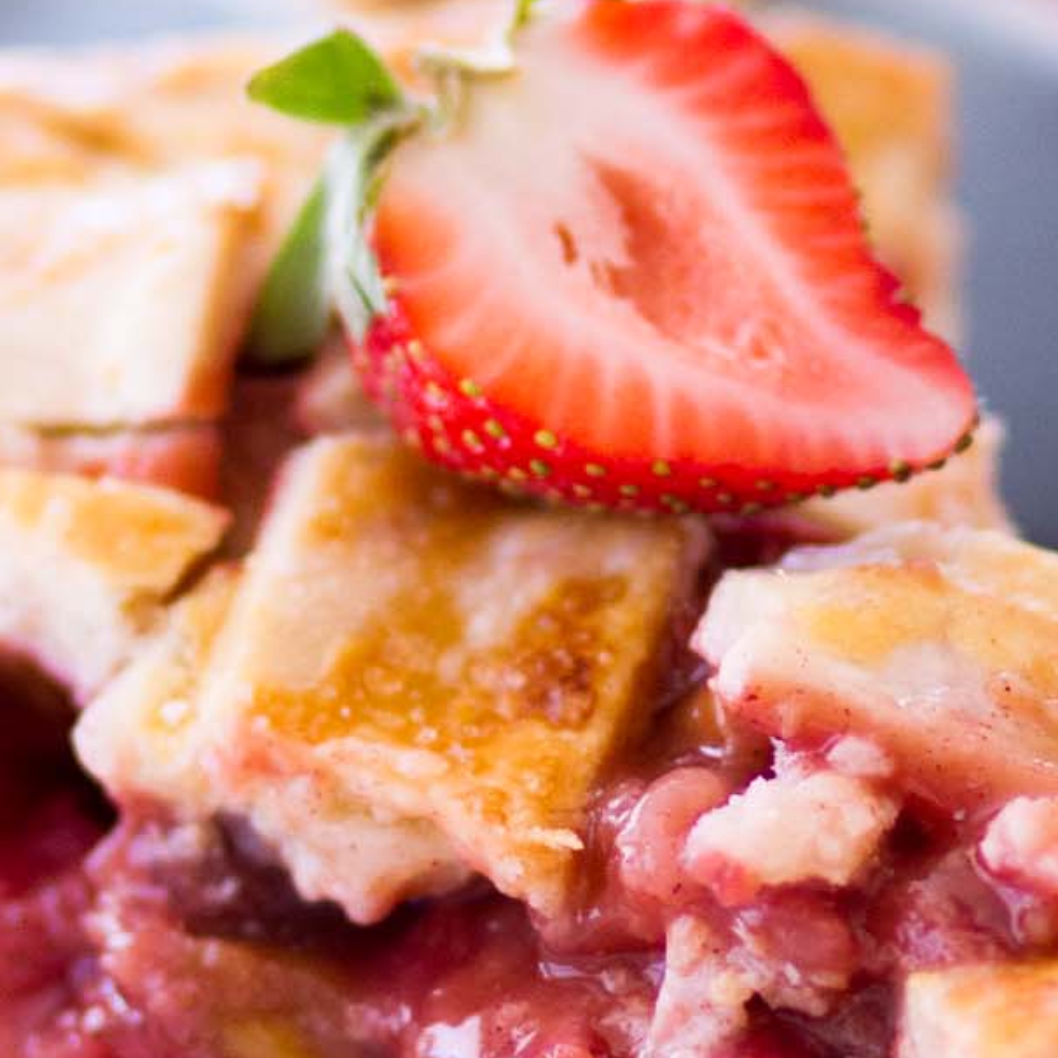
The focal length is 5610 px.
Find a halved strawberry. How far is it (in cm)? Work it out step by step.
Location: (618, 266)
Endpoints: (255, 81), (961, 444)
Size in pixels = sqrt((961 - 255)**2 + (444 - 81)**2) = 794 px
True size ~ 4.2 cm
Depth = focal length * true size / size in pixels = 5610 * 4.2 / 794 = 29.7 cm
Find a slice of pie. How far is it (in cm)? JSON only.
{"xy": [454, 667], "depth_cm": 29.3}
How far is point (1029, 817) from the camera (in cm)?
27.3
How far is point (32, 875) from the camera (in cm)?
31.6
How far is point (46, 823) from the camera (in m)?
0.319
